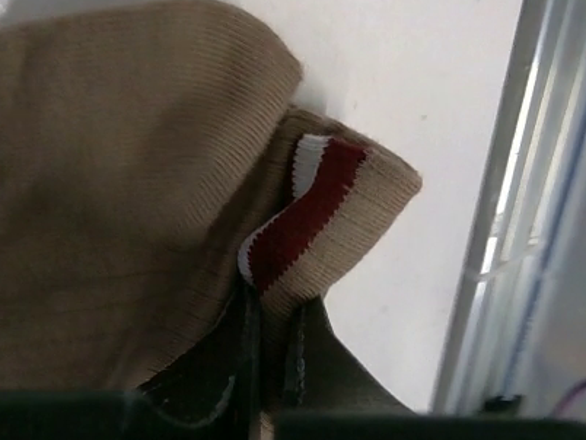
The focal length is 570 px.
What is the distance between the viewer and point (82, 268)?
11.6 cm

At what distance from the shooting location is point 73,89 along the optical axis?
0.102m

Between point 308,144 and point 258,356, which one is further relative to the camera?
point 308,144

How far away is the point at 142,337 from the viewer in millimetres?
128

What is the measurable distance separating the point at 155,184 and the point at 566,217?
0.252 metres

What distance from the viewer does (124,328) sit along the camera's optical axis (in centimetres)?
12.5

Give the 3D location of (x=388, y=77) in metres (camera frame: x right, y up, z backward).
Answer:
(0.028, 0.042, -0.168)

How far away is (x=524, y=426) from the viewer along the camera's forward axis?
33 millimetres

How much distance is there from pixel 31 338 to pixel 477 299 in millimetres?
212

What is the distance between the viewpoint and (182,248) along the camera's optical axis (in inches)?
5.00

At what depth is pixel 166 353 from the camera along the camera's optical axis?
13.1 centimetres

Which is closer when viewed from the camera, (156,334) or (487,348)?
(156,334)

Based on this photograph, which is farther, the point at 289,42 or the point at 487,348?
the point at 487,348

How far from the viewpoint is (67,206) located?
11.0cm

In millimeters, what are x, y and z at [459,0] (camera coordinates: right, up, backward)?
(53, 69, -178)

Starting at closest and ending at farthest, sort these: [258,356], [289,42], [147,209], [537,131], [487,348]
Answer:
[258,356]
[147,209]
[289,42]
[537,131]
[487,348]

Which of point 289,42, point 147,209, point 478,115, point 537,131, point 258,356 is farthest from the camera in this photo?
point 537,131

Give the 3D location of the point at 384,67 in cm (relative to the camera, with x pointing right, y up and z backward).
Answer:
(2.6, 4.4, -16.5)

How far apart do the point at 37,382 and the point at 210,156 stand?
58mm

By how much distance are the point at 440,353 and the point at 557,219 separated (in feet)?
0.323

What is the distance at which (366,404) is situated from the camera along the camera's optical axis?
75 millimetres
